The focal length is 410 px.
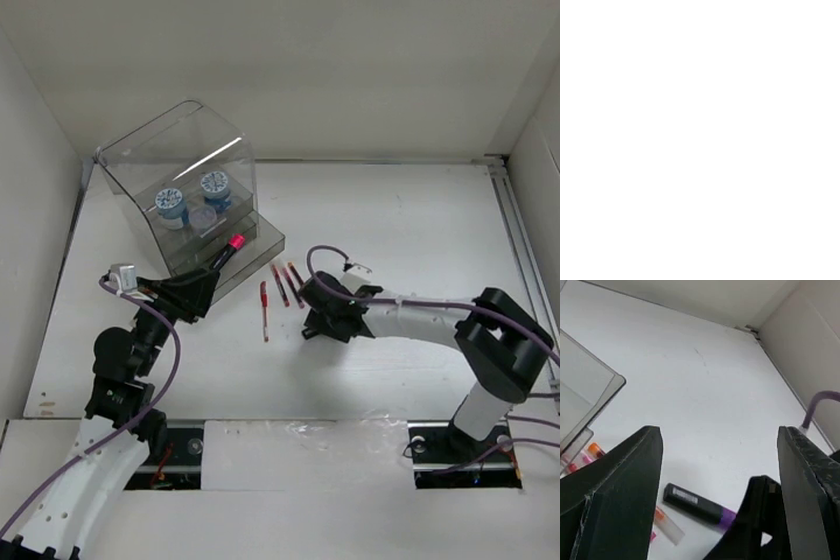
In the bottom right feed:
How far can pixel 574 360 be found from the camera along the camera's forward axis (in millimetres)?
395

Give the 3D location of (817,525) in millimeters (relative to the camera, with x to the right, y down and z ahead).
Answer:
(24, 21, 83)

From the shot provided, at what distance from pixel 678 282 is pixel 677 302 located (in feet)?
0.178

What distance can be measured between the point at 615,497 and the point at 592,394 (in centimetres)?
32.7

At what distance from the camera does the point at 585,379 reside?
403 millimetres

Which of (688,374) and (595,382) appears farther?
(688,374)

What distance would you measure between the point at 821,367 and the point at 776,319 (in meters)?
0.187

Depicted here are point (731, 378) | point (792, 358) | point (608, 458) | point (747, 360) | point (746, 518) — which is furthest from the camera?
point (792, 358)

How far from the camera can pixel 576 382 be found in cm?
40.6

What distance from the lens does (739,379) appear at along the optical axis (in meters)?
0.798

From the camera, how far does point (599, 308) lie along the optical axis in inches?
25.72

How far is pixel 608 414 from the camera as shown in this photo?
51.4 cm

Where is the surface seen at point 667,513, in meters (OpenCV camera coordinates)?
(-0.035, 0.103, 0.471)

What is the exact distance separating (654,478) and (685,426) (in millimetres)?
452

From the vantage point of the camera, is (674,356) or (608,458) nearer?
(608,458)

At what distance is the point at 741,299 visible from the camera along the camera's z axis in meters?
0.921

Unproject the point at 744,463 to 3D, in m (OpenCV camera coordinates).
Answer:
(0.068, 0.065, 0.624)

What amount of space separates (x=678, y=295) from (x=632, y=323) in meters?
0.187

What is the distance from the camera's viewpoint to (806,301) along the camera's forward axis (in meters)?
0.966

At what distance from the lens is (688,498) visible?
1.589ft

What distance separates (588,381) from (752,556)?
0.222m

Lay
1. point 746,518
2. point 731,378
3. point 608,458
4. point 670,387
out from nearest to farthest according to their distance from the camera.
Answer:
point 608,458 < point 746,518 < point 670,387 < point 731,378

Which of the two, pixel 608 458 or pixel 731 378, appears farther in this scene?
pixel 731 378
